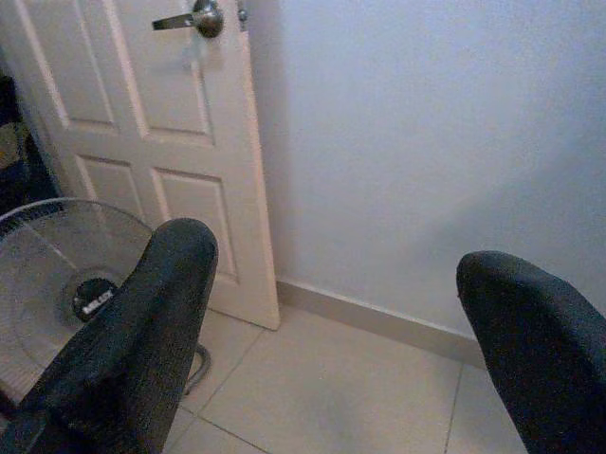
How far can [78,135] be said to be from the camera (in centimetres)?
105.2

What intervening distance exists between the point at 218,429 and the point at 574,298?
3.204ft

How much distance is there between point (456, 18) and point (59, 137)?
1.046m

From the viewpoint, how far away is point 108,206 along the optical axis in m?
0.853

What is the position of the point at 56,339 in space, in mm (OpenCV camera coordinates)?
(-465, 213, 736)

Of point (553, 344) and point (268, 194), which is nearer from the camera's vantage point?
point (553, 344)

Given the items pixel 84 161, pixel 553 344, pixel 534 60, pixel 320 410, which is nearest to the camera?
pixel 553 344

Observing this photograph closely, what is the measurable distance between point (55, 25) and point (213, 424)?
39.04 inches

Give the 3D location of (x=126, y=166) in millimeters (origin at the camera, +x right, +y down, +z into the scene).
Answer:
(-466, -161, 1033)

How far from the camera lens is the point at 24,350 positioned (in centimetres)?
70.0

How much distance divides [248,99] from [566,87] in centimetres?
55.8

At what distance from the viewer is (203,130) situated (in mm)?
859

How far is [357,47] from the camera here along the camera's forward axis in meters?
0.743

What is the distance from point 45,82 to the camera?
100.1 centimetres

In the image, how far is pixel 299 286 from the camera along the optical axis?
3.725ft

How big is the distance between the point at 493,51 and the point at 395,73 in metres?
0.169

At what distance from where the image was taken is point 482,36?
0.643 metres

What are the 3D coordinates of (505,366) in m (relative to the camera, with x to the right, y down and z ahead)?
(0.045, 0.031, 0.086)

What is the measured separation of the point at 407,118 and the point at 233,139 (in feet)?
1.190

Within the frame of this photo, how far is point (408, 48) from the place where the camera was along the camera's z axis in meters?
0.703

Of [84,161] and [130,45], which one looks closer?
[130,45]

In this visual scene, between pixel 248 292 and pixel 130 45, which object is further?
pixel 248 292

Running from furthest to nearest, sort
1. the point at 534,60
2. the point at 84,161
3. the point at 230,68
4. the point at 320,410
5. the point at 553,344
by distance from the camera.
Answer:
the point at 84,161
the point at 320,410
the point at 230,68
the point at 534,60
the point at 553,344
